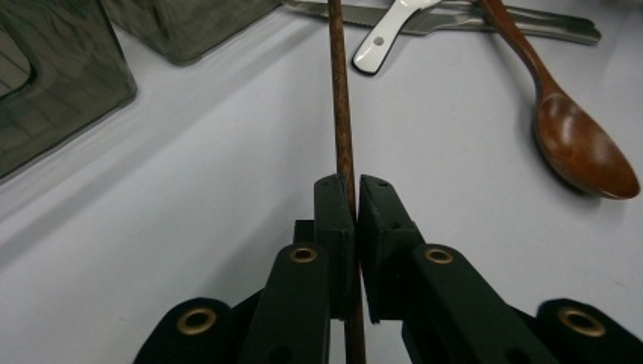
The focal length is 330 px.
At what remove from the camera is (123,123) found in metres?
0.156

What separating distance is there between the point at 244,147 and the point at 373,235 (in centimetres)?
9.7

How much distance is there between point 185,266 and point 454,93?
17.2 centimetres

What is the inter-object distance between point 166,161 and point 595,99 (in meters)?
0.259

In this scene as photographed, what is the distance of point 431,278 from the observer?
0.063m

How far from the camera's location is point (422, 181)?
16.2 centimetres

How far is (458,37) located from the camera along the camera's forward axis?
0.737ft

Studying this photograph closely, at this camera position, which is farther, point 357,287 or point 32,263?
point 32,263

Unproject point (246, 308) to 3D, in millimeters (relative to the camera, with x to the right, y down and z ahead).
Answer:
(-15, 25, 64)

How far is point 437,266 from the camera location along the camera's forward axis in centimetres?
6.7

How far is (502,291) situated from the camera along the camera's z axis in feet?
0.458

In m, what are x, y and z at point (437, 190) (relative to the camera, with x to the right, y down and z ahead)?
(0.056, 0.004, 0.160)

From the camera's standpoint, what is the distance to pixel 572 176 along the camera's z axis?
0.160 meters

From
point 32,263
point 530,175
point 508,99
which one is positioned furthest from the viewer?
point 508,99

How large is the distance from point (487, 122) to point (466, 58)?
2.09 inches

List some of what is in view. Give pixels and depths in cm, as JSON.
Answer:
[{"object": "brown chopstick", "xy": [341, 97], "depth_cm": 12.4}, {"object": "white ceramic spoon", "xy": [387, 35], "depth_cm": 19.4}, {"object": "wooden spoon", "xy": [578, 129], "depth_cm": 16.9}]

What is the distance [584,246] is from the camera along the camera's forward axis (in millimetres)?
156
